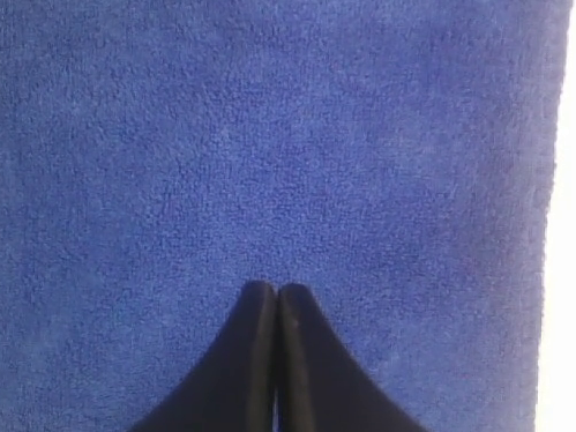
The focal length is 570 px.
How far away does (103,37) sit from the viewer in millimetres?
150

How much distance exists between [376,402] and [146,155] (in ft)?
0.34

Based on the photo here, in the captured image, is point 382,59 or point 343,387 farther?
point 382,59

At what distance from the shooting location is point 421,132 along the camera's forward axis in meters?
0.15

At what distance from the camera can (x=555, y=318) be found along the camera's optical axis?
6.22 inches

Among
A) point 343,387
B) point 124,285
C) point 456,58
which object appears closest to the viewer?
point 343,387

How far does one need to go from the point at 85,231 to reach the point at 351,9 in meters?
0.10

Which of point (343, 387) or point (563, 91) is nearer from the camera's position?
point (343, 387)

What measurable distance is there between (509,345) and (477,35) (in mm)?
83

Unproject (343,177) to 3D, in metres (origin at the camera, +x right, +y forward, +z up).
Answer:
(0.015, 0.152, 0.010)

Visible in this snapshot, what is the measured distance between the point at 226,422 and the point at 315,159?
92 millimetres

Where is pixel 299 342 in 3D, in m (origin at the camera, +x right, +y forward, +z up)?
(0.002, 0.093, -0.020)

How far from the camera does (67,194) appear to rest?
161 millimetres

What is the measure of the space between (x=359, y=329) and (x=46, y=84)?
11.0cm

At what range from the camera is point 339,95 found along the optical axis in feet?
0.48

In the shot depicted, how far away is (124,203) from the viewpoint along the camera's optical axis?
0.16m

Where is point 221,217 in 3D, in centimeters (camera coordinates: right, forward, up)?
(-1.9, 15.8, 0.0)

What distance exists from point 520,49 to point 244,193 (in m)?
0.08

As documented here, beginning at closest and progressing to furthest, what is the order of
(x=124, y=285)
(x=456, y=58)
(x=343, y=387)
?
1. (x=343, y=387)
2. (x=456, y=58)
3. (x=124, y=285)

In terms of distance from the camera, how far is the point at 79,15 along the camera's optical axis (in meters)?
0.15

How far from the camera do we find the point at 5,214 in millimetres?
164

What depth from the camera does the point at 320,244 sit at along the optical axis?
157 millimetres

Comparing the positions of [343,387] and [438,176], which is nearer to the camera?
[343,387]
